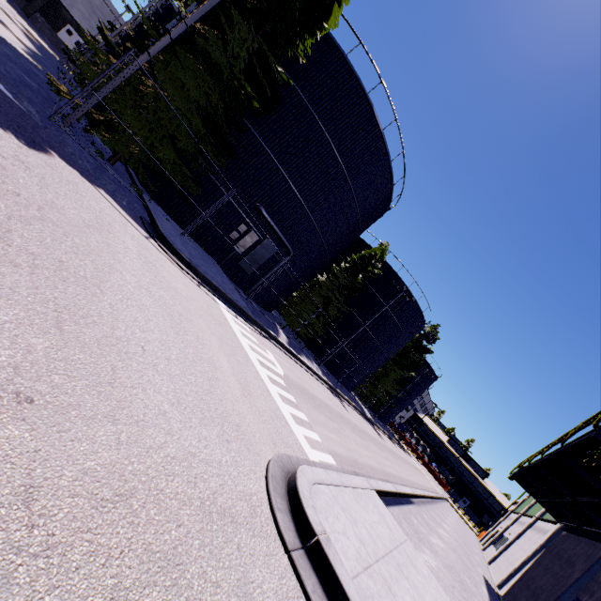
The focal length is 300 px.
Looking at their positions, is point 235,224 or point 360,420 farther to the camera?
point 360,420

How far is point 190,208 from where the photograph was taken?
15.4 metres

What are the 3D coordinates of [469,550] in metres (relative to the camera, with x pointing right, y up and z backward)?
(10.54, -15.65, -18.80)

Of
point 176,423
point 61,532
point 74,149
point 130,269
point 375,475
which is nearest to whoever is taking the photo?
point 61,532

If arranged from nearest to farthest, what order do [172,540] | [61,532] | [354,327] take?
[61,532] → [172,540] → [354,327]

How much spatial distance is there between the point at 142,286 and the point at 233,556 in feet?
15.1

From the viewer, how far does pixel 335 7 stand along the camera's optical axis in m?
11.5

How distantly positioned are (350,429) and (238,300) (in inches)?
335

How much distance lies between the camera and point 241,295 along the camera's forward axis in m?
16.7

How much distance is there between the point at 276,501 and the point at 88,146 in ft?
42.9

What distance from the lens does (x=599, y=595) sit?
912 centimetres

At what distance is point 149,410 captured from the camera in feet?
10.7

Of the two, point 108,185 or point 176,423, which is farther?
point 108,185

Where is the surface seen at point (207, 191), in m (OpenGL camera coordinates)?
(-4.78, 5.59, -15.37)

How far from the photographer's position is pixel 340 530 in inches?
176

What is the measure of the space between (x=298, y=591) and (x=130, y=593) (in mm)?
2062

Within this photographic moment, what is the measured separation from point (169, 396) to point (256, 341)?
7503mm

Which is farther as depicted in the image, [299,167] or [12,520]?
[299,167]

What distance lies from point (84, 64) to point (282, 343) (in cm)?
1252

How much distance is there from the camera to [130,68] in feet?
31.0

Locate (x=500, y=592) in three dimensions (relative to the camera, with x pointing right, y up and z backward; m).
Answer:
(10.59, -15.48, -15.95)

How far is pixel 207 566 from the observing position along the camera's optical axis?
2.46 m

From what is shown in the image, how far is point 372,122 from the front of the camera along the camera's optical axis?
1684 centimetres
